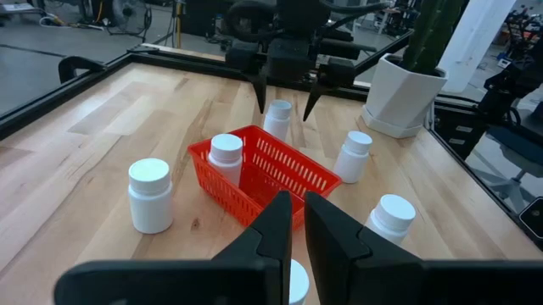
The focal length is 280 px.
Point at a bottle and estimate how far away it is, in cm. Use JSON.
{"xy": [149, 186], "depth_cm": 24.6}
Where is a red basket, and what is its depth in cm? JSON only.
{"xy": [277, 169], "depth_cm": 37.6}
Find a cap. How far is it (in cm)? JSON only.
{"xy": [394, 210], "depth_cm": 26.9}
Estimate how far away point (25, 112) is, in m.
0.39
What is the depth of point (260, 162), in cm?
39.5
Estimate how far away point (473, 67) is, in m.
3.58
